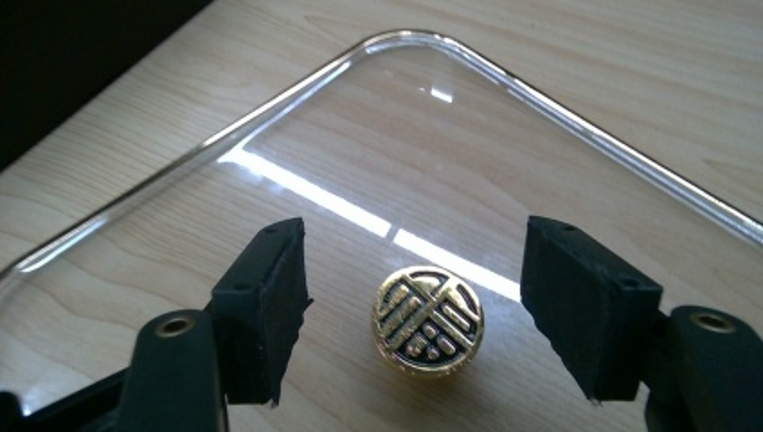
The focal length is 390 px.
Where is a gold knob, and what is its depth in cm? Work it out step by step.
Location: (427, 323)
Edges: (373, 322), (483, 322)
Apparent size = 483 - 373 = 110 px
Physical size: about 3.2 cm
Depth = focal length * physical size / apparent size = 390 * 3.2 / 110 = 11.3 cm
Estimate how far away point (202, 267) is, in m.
0.15
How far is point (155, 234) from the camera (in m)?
0.16
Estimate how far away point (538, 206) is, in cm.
16.6
